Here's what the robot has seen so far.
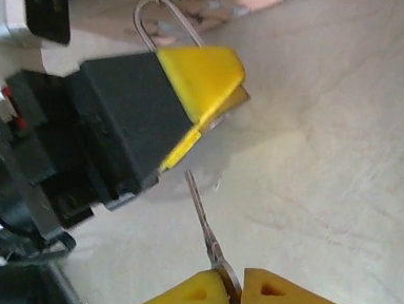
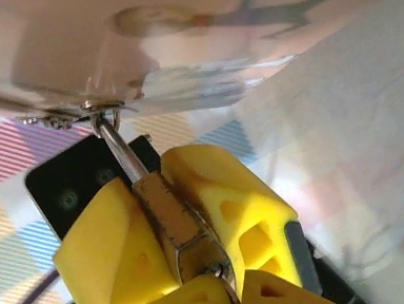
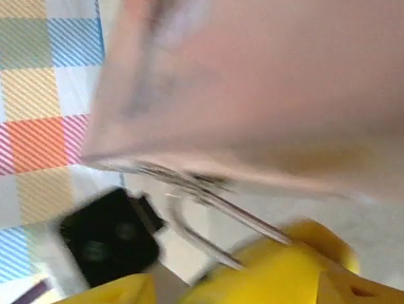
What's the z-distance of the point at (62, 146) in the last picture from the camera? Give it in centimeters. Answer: 74.6 centimetres
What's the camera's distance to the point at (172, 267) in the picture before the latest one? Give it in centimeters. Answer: 9.3 centimetres
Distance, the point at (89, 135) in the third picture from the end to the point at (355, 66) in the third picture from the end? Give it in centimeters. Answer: 12.1 centimetres
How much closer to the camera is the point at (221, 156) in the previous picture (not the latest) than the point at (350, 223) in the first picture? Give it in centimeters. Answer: 6.2 centimetres
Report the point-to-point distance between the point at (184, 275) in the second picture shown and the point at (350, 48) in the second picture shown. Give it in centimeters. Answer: 15.2 centimetres
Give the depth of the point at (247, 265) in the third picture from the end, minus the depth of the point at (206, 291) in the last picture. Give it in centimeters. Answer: 8.4 centimetres
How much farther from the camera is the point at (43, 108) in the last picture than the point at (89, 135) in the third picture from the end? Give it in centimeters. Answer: 54.6 centimetres
